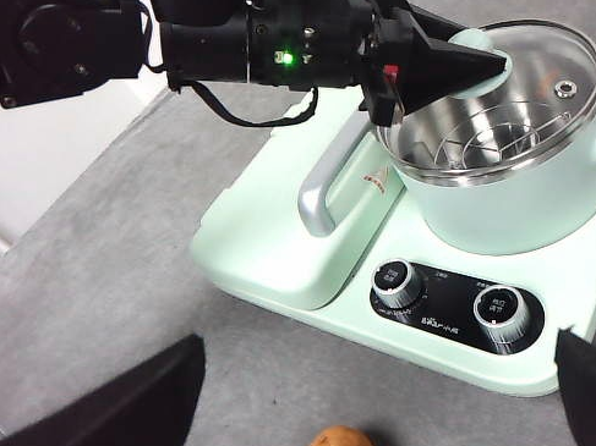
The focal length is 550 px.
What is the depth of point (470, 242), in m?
0.406
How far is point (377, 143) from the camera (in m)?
0.475
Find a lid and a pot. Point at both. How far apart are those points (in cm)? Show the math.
Lid: pixel (455, 141), depth ≈ 41.6 cm
Pot: pixel (507, 168), depth ≈ 34.1 cm
Offset across the image ≈ 3.5 cm
Depth offset = 41.6 − 34.1 = 7.5 cm
Total distance = √(offset across the image² + depth offset²) = √(3.5² + 7.5²) = 8.3 cm
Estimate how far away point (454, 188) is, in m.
0.363
